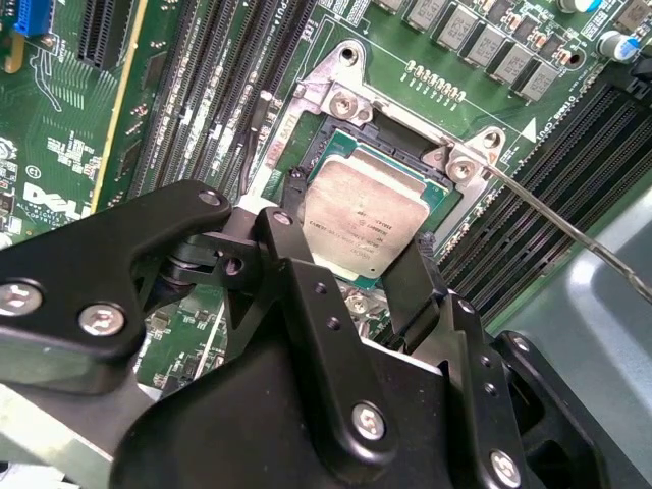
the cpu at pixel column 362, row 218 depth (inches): 5.7
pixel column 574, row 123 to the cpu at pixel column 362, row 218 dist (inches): 3.0
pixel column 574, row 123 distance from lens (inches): 5.1
